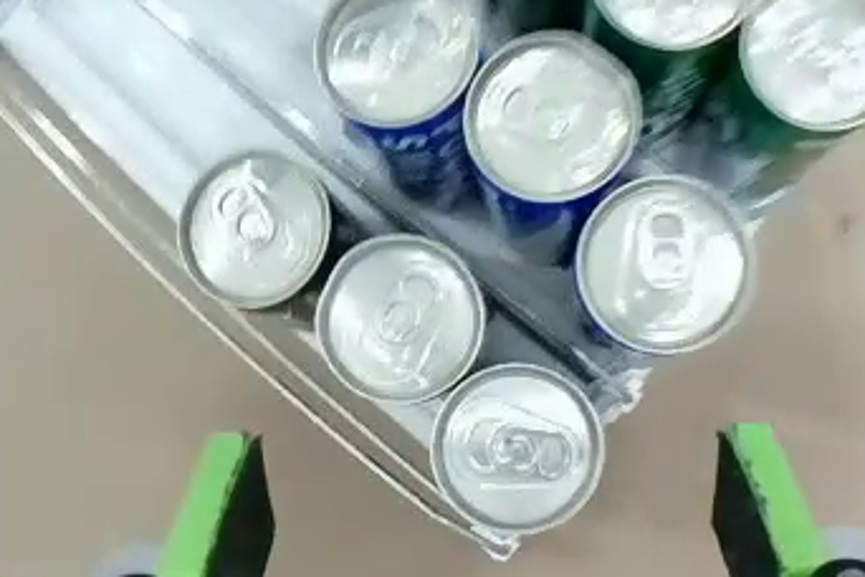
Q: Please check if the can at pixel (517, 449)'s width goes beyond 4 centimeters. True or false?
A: True.
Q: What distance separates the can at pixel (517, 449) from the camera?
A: About 26.5 centimeters.
